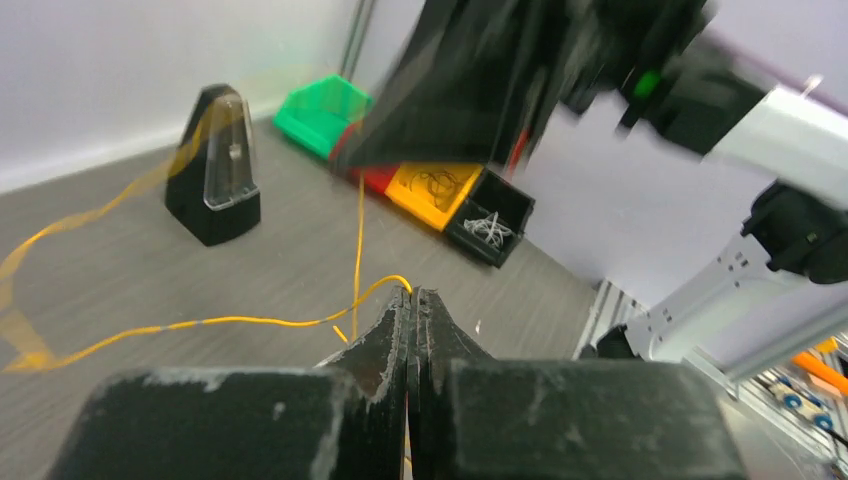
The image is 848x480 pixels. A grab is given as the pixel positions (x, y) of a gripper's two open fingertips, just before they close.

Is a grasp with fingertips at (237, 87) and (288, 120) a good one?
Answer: No

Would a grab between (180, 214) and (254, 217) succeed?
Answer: No

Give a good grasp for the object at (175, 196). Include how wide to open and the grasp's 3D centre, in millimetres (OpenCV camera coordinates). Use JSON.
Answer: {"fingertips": [[181, 110], [260, 120]], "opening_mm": 87, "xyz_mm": [-240, -149, 512]}

